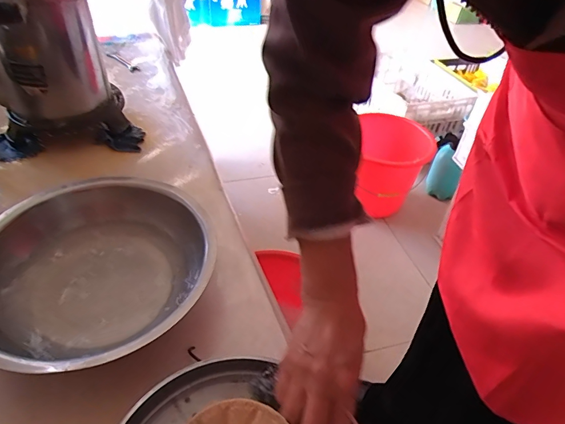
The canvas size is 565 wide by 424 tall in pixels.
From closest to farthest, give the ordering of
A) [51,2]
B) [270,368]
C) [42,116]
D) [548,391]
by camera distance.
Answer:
[270,368]
[548,391]
[51,2]
[42,116]

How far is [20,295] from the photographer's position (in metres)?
0.52

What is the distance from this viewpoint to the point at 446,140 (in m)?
1.44

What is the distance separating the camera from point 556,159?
0.37m

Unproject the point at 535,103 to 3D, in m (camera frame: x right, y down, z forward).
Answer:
(0.228, -0.098, 0.363)

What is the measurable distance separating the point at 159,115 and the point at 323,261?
701mm

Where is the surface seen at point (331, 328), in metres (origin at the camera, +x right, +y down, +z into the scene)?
(0.044, 0.107, 0.363)

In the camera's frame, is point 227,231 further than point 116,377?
Yes

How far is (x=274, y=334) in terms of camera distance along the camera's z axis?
0.68m

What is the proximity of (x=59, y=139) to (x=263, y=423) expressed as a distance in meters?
0.72

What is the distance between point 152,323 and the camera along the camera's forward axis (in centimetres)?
52.9

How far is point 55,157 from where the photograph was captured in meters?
0.81

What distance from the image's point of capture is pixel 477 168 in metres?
0.54

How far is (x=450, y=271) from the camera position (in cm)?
58.9

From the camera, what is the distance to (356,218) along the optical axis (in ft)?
1.29

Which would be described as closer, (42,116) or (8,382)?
(8,382)

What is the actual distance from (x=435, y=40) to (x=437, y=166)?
64.7 centimetres

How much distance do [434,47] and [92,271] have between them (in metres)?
1.75

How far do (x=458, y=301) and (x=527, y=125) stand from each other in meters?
0.27

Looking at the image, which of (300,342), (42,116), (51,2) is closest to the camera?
(300,342)

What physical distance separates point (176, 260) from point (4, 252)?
23.7cm

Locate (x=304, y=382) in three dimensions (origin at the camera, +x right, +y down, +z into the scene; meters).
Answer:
(0.019, 0.147, 0.343)

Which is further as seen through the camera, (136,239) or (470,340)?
(136,239)
